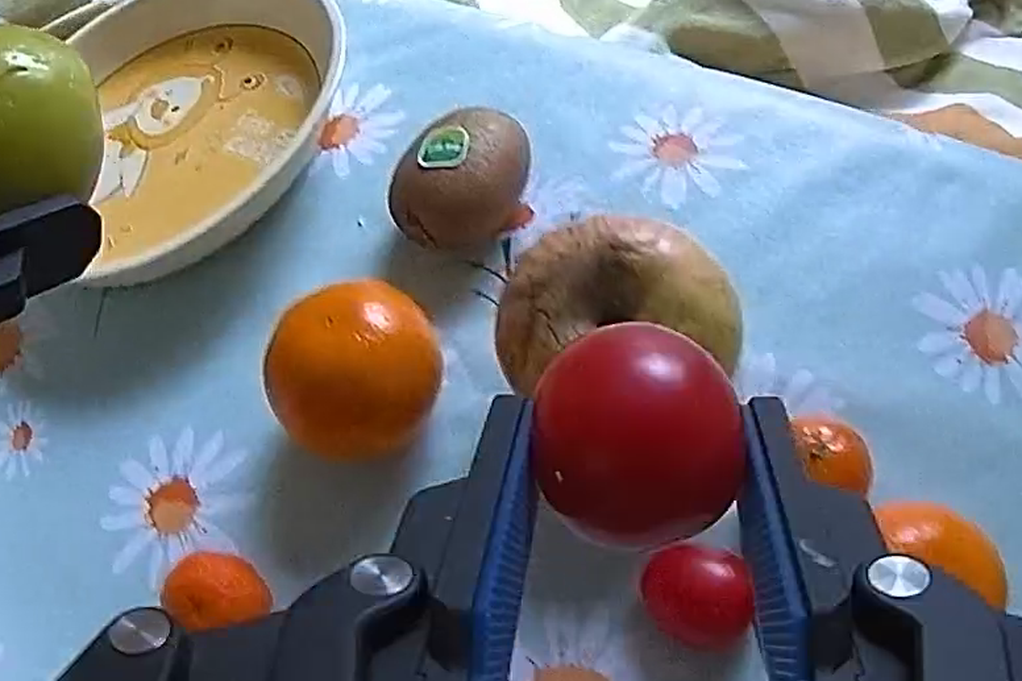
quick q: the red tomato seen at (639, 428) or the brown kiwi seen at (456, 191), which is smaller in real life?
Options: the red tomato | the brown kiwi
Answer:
the red tomato
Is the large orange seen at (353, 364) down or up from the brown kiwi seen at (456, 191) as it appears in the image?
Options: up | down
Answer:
down
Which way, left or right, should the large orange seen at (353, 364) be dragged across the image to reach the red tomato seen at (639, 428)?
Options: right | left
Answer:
right
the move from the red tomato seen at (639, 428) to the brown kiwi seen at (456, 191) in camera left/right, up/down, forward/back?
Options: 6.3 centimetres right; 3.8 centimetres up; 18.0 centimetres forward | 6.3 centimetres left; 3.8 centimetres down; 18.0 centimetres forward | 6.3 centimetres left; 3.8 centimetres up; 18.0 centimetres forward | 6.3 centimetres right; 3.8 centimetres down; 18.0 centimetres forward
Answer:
6.3 centimetres left; 3.8 centimetres up; 18.0 centimetres forward
